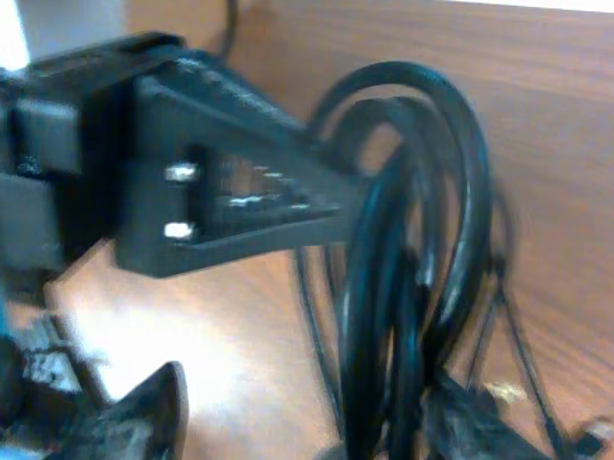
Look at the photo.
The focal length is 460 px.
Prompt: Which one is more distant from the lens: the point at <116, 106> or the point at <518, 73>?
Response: the point at <518, 73>

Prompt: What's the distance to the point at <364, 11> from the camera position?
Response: 0.792 m

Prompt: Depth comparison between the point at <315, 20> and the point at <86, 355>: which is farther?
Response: the point at <315, 20>

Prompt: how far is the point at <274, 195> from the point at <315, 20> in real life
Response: 0.796 m

